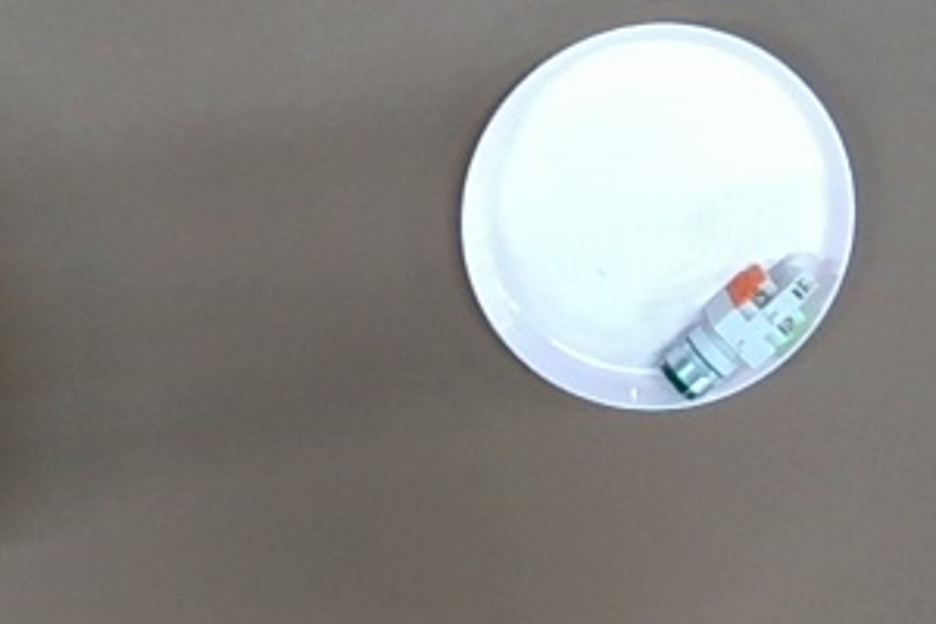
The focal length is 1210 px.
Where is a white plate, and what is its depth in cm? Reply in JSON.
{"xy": [666, 160], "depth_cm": 57.4}
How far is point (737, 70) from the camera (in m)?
0.555
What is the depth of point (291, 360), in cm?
61.8
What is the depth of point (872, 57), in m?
0.556
